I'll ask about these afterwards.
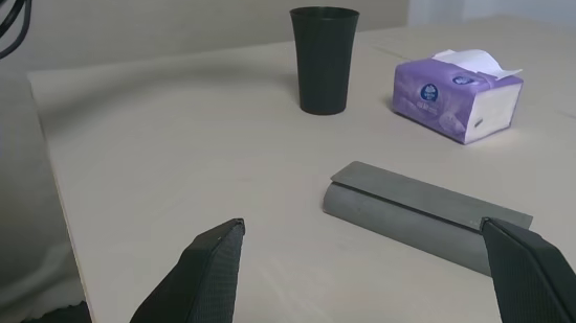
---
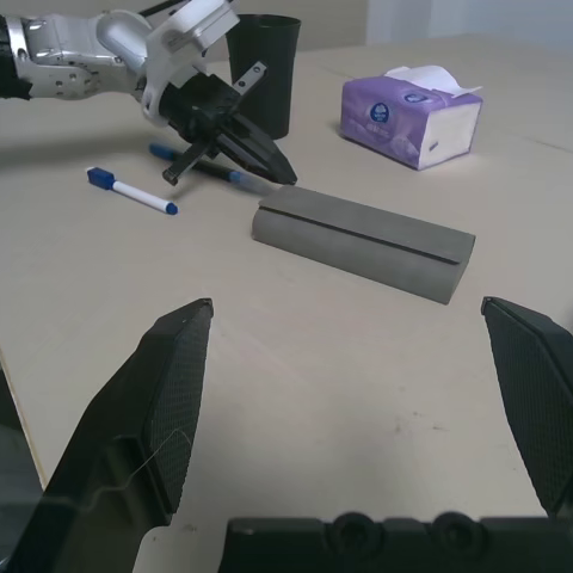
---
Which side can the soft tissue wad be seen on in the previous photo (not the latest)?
Right.

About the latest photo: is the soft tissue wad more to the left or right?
Right.

